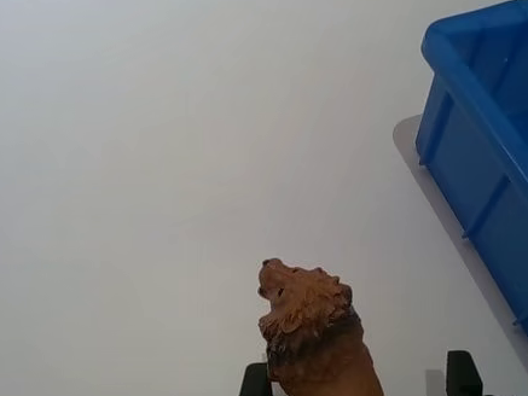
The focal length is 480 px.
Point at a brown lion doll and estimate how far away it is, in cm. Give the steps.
Pixel: (321, 365)
Edges: (280, 383), (368, 355)
Apparent span = √((368 - 280)² + (383 - 355)²) = 92 px
True span ≈ 3.1 cm
Distance = focal length · true span / apparent span = 480 · 3.1 / 92 = 16.2 cm
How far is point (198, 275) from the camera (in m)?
0.211
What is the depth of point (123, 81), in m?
0.271
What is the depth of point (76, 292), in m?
0.201
